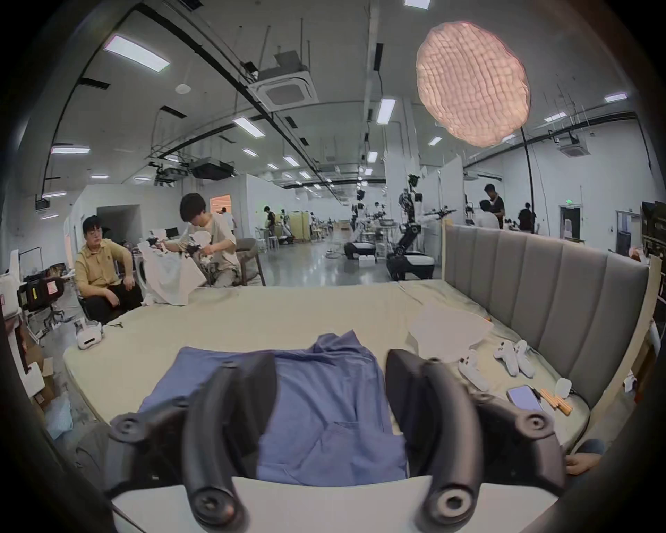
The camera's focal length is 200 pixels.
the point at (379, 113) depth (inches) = 142
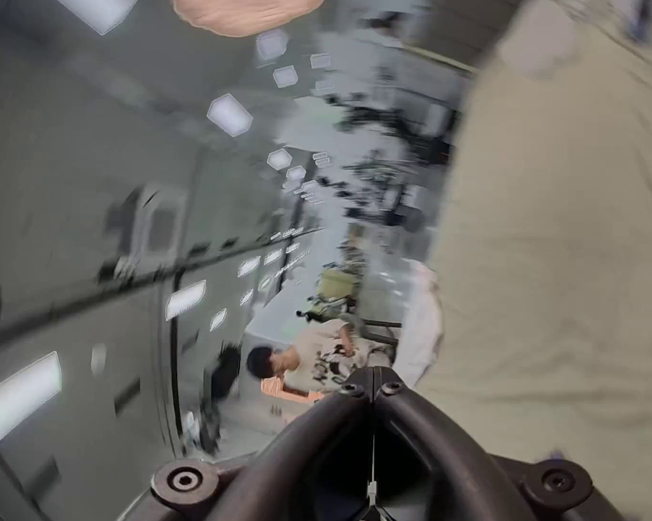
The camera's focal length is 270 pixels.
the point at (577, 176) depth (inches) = 12
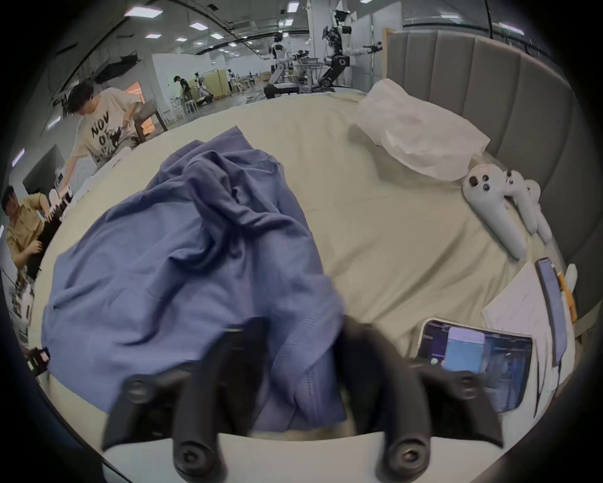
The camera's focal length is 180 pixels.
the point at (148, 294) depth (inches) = 4
